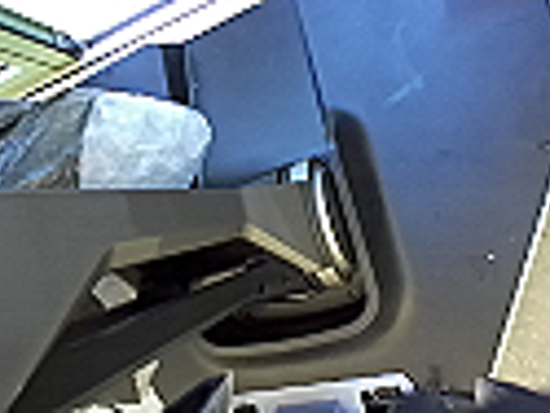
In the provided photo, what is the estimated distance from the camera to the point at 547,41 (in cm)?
33.0

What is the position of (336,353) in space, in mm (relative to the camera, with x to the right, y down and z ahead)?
(58, 140, 371)

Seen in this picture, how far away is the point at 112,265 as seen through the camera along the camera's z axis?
0.520 feet

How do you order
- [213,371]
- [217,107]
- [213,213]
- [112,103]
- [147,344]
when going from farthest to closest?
[217,107] → [213,371] → [112,103] → [213,213] → [147,344]

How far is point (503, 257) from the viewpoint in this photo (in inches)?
12.90

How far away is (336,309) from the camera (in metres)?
0.385

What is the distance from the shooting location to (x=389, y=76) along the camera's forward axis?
38.8cm

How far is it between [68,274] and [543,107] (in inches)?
14.60

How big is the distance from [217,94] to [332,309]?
0.320 meters

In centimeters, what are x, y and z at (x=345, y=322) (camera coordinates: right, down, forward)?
(6.4, 10.7, 35.9)

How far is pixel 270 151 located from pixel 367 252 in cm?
17.5

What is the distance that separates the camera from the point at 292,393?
39.1 centimetres

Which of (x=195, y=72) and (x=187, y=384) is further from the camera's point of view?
(x=195, y=72)

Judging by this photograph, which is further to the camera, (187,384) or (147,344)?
(187,384)

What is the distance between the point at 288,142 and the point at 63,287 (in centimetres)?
34.4

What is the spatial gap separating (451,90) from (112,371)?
352 millimetres

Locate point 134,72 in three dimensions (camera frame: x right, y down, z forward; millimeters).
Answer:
(-195, -188, 568)

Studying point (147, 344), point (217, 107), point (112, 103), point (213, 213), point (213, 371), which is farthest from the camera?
point (217, 107)

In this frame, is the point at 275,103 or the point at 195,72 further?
the point at 195,72

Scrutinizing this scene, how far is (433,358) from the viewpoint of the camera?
34.4cm

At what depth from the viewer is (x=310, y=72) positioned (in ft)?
1.488

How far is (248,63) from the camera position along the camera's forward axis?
20.40 inches

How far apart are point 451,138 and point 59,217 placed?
12.85 inches
